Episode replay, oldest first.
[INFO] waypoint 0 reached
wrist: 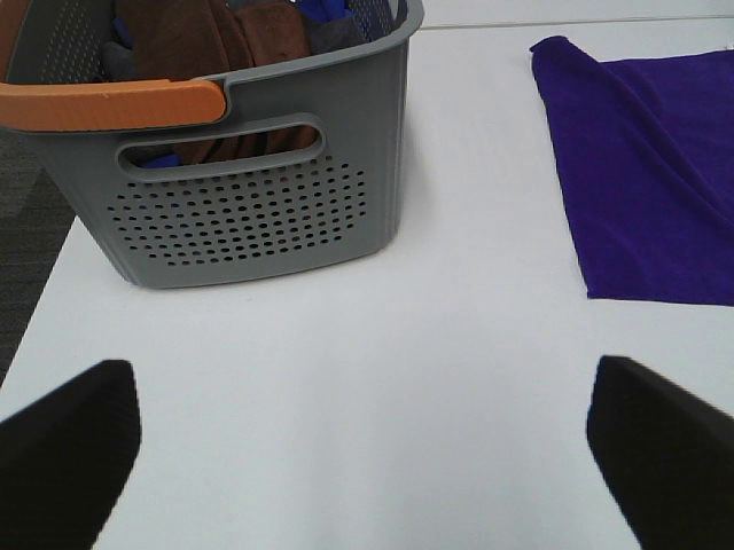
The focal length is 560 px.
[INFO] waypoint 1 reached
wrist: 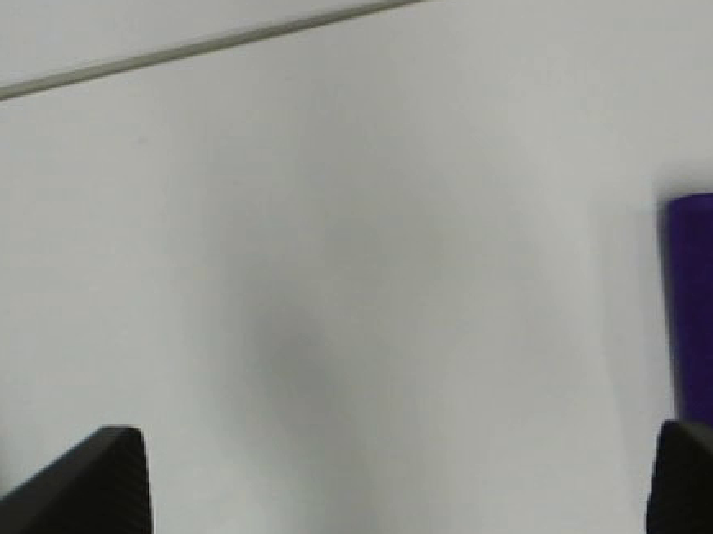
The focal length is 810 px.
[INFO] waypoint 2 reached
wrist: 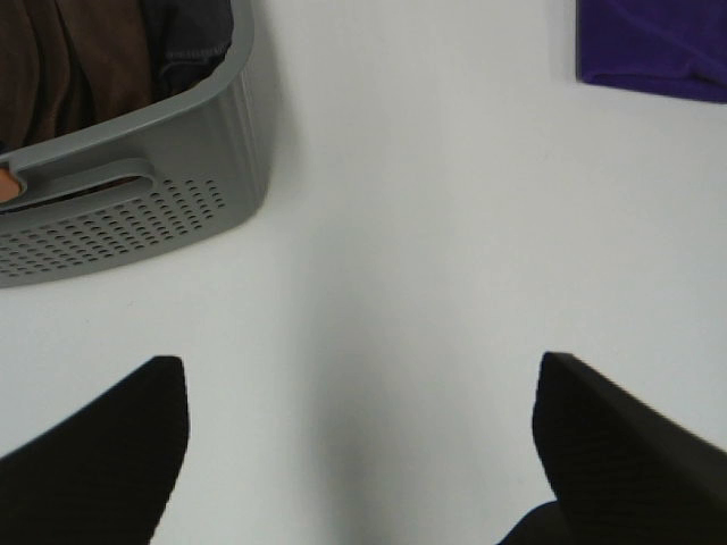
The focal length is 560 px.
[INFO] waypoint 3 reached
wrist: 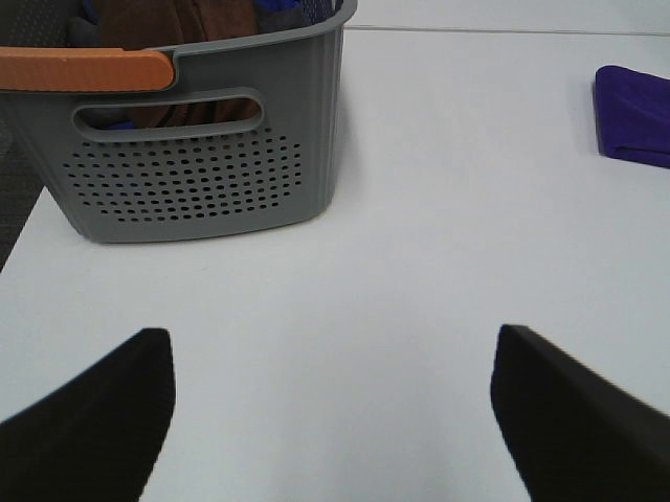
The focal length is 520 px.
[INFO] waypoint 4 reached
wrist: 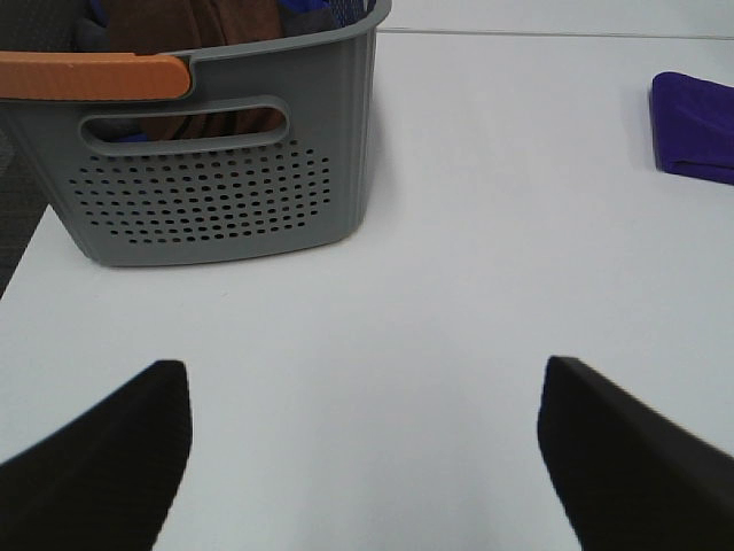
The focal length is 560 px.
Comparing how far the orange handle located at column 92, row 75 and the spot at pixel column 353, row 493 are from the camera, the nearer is the orange handle located at column 92, row 75.
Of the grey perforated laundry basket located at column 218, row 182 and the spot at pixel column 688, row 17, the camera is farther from the spot at pixel column 688, row 17.
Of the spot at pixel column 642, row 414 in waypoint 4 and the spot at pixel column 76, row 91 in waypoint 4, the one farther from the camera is the spot at pixel column 76, row 91 in waypoint 4.
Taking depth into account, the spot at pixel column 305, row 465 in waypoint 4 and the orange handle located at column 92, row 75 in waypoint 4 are 0.26 metres apart.
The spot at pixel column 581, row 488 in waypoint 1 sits 0.35 metres from the camera.
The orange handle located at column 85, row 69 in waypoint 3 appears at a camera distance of 0.30 metres.
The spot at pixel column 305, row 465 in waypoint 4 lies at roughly 0.37 metres from the camera.
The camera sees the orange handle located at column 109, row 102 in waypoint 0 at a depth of 0.31 metres.
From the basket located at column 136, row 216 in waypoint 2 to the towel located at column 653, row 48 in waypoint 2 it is 0.47 metres.
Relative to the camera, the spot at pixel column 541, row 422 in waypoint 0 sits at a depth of 0.38 metres.
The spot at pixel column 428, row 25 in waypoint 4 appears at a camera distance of 0.73 metres.
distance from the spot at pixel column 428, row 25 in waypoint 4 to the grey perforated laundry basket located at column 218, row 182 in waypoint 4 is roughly 0.45 metres
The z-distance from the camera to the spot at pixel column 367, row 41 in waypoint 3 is 0.69 metres.
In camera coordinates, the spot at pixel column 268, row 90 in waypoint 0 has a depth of 0.32 metres.
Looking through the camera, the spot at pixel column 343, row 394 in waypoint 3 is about 0.38 metres away.
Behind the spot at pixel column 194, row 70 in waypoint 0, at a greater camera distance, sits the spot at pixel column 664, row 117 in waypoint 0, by 0.17 metres.
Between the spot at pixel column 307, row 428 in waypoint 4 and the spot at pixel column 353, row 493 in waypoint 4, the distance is 0.05 metres.
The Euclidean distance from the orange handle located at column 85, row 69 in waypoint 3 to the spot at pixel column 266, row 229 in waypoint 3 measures 0.22 metres.
